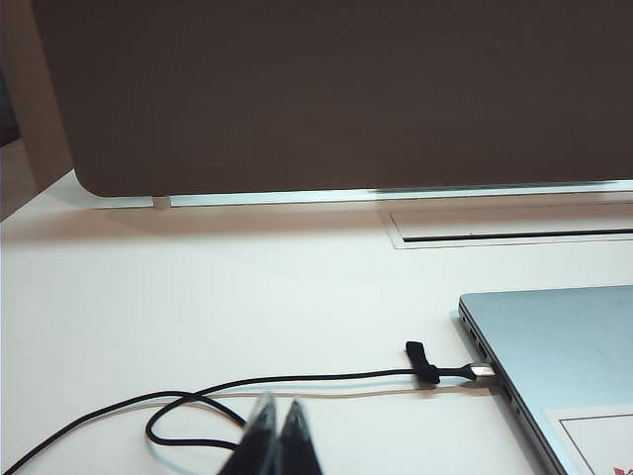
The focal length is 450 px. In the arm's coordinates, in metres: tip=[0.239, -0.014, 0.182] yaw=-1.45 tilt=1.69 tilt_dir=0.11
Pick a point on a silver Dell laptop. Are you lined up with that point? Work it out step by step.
Silver Dell laptop: pixel (557, 346)
Spot straight below the gripper: below the image
Offset right in the image ~ 0.174 m
Offset up in the image ~ 0.203 m
Image right, in the arm's axes = (cos(yaw), sin(yaw)) = (cos(-1.45), sin(-1.45)) = (0.121, -0.993)
Image up, in the arm's axes = (-sin(yaw), cos(yaw)) = (0.993, 0.121)
Move = offset right * image right + offset up * image up = 0.174 * (0.121, -0.993) + 0.203 * (0.993, 0.121) = (0.223, -0.148) m
Goal = tip + move = (0.239, -0.014) + (0.223, -0.148) = (0.462, -0.162) m
Distance to move = sqrt(0.223**2 + (-0.148)**2) = 0.268 m
Lined up (within 0.02 m)? 0.268 >= 0.02, so no
